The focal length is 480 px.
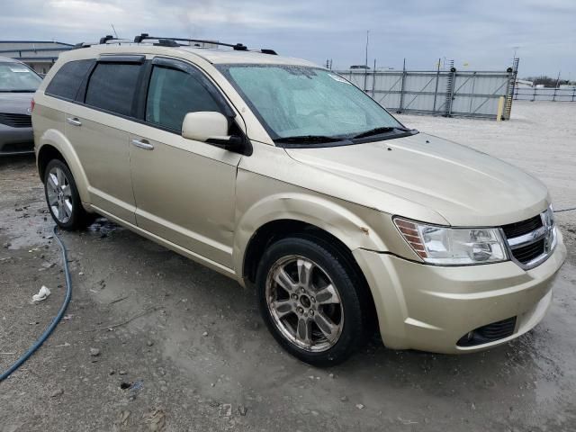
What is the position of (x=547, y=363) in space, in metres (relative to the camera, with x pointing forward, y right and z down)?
(2.98, 1.63, 0.92)

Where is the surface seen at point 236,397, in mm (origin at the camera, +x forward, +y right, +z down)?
(2627, -286, 1003)

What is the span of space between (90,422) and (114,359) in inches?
20.8

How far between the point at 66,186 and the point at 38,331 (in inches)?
79.4

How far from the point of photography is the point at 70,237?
4.90 meters

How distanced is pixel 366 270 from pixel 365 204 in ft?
1.10

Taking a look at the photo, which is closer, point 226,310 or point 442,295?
point 442,295

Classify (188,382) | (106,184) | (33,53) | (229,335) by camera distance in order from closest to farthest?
(188,382)
(229,335)
(106,184)
(33,53)

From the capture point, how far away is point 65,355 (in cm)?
294

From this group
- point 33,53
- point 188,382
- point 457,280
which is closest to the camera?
point 457,280

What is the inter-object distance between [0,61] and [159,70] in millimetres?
7575

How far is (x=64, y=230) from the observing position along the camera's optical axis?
5062mm

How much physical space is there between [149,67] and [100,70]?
84 cm

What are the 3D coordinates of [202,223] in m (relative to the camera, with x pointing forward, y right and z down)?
(3.29, -0.60, 0.05)

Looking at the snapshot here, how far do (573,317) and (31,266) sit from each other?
4.46 metres

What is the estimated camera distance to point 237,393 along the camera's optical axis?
2656 mm

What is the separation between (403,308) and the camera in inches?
93.6

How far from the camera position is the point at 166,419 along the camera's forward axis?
8.04ft

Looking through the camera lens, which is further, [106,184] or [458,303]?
[106,184]

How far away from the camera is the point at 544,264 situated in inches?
103

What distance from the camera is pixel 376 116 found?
12.5 feet

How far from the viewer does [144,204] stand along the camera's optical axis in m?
3.74

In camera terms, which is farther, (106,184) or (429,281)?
(106,184)
